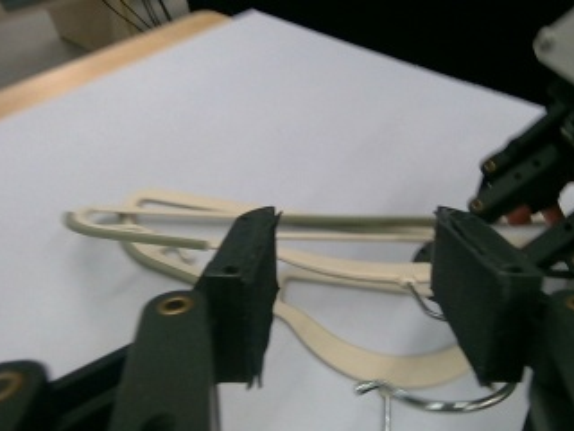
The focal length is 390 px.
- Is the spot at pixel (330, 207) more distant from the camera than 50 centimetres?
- no
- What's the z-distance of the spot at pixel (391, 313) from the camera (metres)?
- Its depth is about 0.251 metres.
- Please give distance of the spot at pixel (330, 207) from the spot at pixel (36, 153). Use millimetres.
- 267 millimetres
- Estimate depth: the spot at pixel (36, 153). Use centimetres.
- It's about 36.2 centimetres away.
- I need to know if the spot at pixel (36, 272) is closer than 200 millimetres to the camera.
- no
